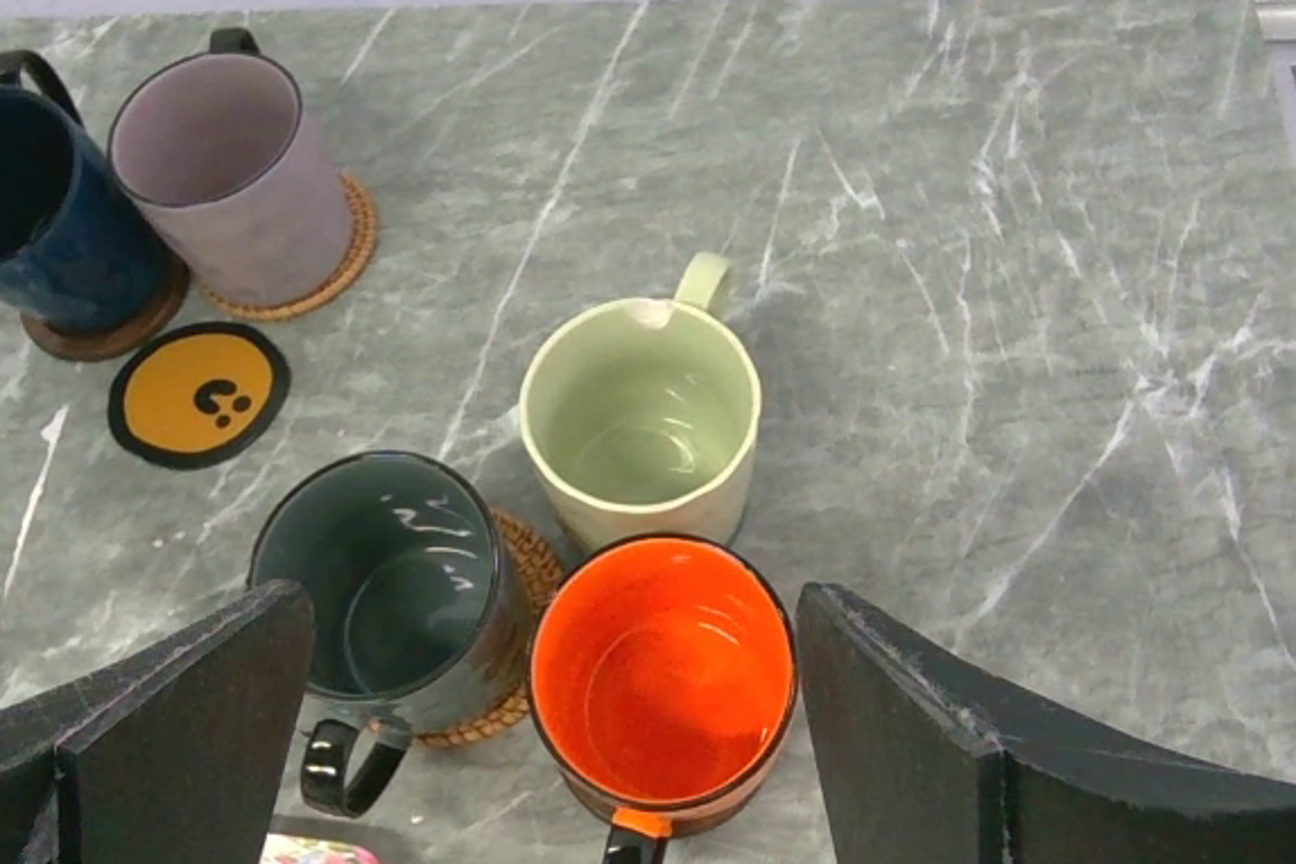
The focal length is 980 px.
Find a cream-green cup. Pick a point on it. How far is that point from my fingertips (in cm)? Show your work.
Where the fingertips would meet: pixel (552, 603), depth: about 14.9 cm
Cream-green cup: pixel (641, 376), depth: about 40.2 cm
Ahead = object depth - fingertip depth = 40.2 - 14.9 = 25.3 cm
Right of the fingertips: about 2.7 cm
Down from the fingertips: about -6.1 cm
Straight-line distance = sqrt(ahead^2 + right^2 + down^2) = sqrt(25.3^2 + 2.7^2 + (-6.1)^2) = 26.2 cm
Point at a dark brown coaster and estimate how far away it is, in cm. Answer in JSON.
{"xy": [68, 347], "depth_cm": 49.7}
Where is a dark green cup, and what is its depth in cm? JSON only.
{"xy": [383, 530], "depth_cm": 38.5}
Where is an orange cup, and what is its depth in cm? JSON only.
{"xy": [661, 681], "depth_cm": 39.1}
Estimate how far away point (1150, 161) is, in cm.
48.4
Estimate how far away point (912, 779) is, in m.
0.096
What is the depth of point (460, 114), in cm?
54.2
